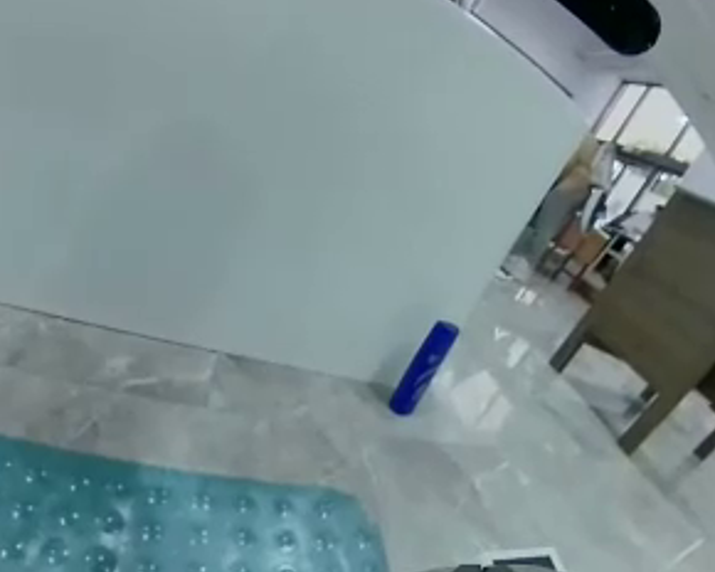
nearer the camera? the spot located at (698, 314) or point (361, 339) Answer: point (361, 339)
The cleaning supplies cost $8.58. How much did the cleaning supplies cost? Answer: The cleaning supplies cost $8.58.
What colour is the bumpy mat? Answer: Teal blue
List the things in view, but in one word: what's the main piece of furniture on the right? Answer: Chair
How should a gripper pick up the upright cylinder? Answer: Grip its sides gently
